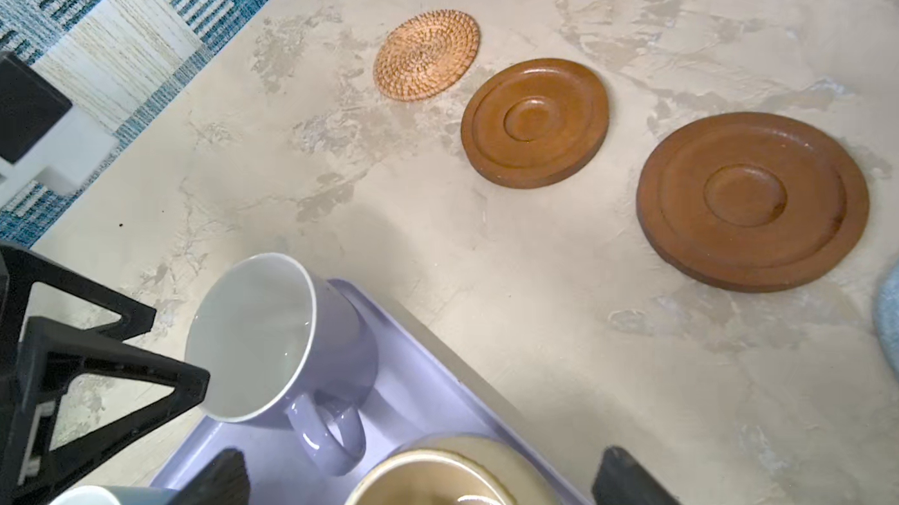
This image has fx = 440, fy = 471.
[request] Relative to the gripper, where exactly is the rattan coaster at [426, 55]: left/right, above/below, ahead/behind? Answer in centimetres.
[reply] 1.0 cm right, 4.0 cm up and 37.8 cm forward.
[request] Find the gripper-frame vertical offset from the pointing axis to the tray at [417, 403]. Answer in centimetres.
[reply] 12.8 cm down.
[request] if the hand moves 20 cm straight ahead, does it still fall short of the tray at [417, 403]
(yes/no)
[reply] No.
